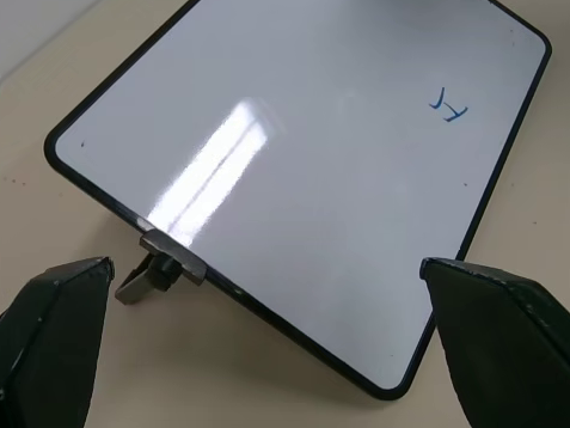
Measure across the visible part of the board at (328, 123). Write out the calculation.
True span ≈ 18.1 cm
Edges: (174, 15), (474, 226)
Apparent span = √((474 − 174)² + (226 − 15)²) = 367 px
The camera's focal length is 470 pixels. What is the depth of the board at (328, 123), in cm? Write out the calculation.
Depth = focal length × true span ÷ apparent span = 470 × 18.1 ÷ 367 = 23.2 cm
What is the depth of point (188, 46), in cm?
21.8
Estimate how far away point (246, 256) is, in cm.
20.5
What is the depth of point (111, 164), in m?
0.194
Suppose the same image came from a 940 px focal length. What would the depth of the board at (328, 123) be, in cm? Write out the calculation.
Depth = focal length × true span ÷ apparent span = 940 × 18.1 ÷ 367 = 46.4 cm
